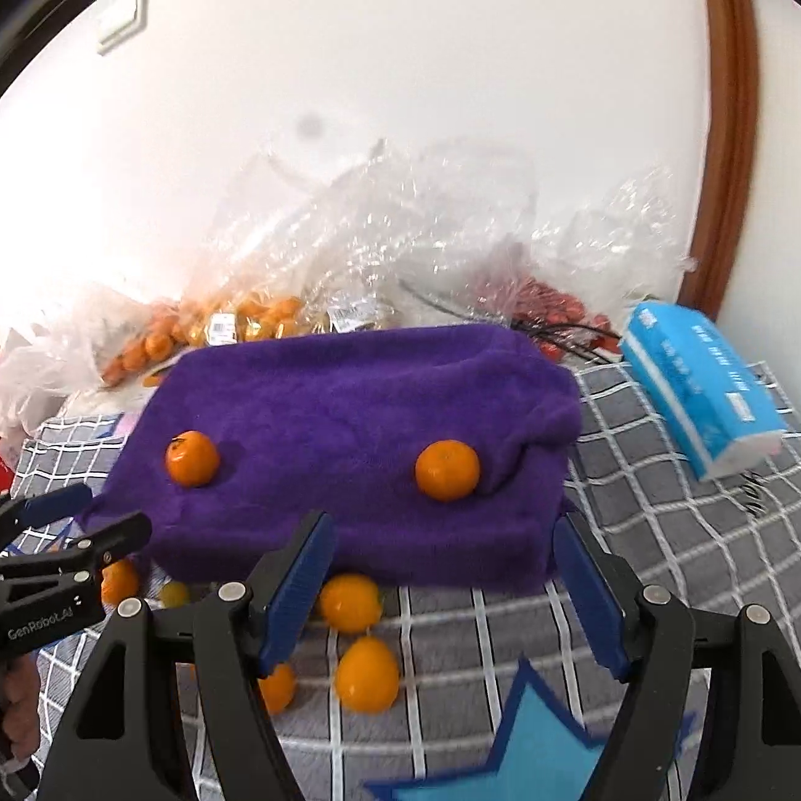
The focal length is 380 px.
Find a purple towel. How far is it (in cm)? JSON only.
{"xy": [325, 424], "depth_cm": 29.6}
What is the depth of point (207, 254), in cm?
34.6
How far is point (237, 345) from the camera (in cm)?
33.3
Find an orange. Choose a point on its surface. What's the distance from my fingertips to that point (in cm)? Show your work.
Where the fingertips would meet: at (447, 523), depth ≈ 12.9 cm
Orange: at (448, 468), depth ≈ 23.2 cm
Ahead = object depth − fingertip depth = 23.2 − 12.9 = 10.3 cm
Right of the fingertips ≈ 0.2 cm
Down from the fingertips ≈ -0.6 cm
Distance = √(ahead² + right² + down²) = √(10.3² + 0.2² + (-0.6)²) = 10.3 cm
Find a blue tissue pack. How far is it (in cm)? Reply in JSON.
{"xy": [722, 418], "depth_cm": 21.2}
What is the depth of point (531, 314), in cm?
36.4
